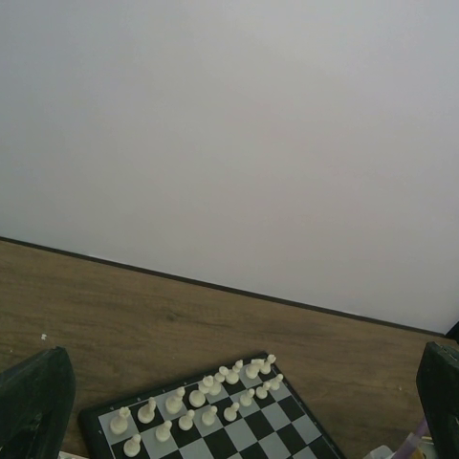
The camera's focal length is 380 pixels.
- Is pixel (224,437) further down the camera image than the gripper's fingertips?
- Yes.
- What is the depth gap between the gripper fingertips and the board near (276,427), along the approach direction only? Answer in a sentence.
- Along the gripper's pointing direction, the board near (276,427) lies ahead of the fingertips by 25.0 cm.
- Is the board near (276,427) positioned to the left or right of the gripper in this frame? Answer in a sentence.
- The lateral correction needed for the board near (276,427) is to the right.
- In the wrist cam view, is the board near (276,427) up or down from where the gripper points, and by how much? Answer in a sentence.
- In the tool frame, the up-or-down offset from the tool line to the board near (276,427) is 34.7 cm down.
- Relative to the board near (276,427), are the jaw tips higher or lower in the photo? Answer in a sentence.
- The jaw tips are higher in the photo.
